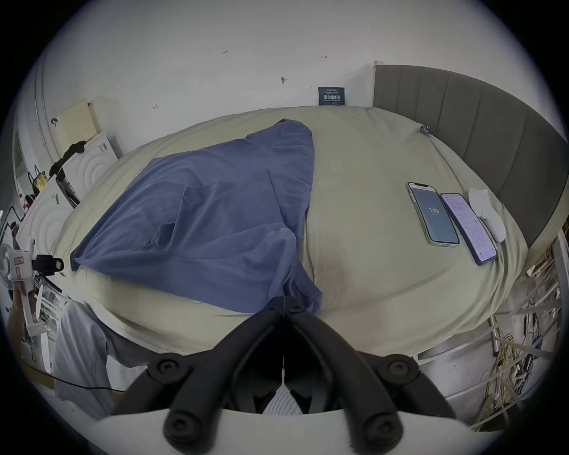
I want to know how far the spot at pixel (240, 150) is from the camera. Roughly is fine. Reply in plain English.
Estimated at 39 cm.
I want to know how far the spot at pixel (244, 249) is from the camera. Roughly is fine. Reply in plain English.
Estimated at 20 cm.
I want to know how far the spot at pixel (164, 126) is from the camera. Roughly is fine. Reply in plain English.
Estimated at 96 cm.
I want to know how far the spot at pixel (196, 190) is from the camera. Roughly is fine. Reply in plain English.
Estimated at 28 cm.
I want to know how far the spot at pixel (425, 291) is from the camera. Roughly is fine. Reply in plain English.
Estimated at 15 cm.
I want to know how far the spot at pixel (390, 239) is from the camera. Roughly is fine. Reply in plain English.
Estimated at 20 cm.
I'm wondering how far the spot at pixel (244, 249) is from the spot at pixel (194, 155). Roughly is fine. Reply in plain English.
roughly 38 cm
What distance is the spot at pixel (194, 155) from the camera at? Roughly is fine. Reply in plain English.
The depth is 41 cm.
